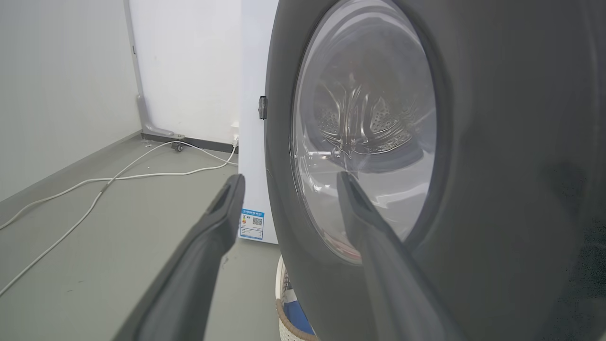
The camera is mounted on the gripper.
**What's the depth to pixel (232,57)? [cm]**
103.6

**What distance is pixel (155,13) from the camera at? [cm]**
96.9

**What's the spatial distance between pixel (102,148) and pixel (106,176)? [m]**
0.134

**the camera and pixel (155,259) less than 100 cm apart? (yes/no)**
Yes

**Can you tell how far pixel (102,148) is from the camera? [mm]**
989

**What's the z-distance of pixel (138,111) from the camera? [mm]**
1161

